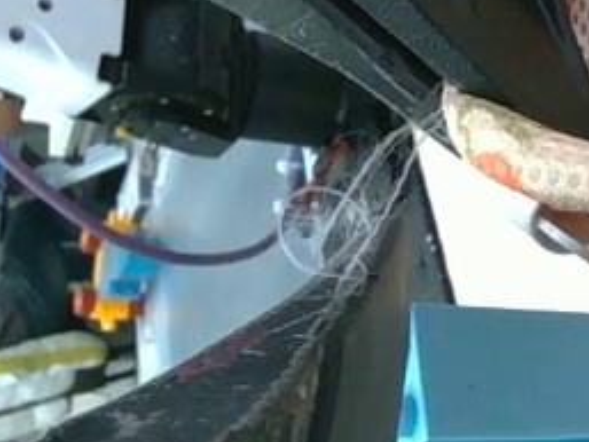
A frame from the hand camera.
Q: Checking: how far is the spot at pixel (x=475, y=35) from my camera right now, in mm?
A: 154 millimeters.
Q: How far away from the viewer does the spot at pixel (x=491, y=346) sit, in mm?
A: 232 millimeters.
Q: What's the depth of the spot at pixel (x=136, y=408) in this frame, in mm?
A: 86 millimeters.
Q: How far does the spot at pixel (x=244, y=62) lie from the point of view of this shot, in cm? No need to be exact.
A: 56 centimeters.
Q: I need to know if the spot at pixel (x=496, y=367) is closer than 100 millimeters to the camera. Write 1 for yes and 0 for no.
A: 0
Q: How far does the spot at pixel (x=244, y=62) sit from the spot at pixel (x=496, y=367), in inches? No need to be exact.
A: 14 inches.
